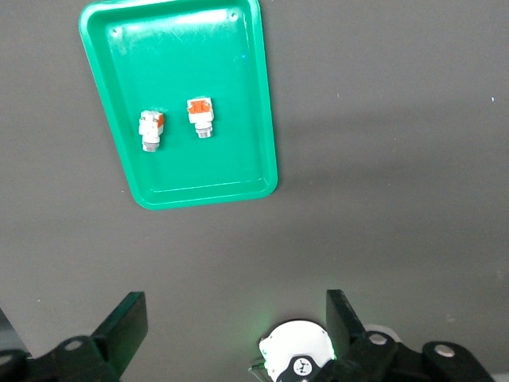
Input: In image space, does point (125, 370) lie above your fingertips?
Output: no
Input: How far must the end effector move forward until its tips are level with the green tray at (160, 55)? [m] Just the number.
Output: 0.343
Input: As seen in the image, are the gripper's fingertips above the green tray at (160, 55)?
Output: no
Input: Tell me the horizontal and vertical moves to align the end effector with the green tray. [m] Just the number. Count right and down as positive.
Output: [-0.143, -0.253]
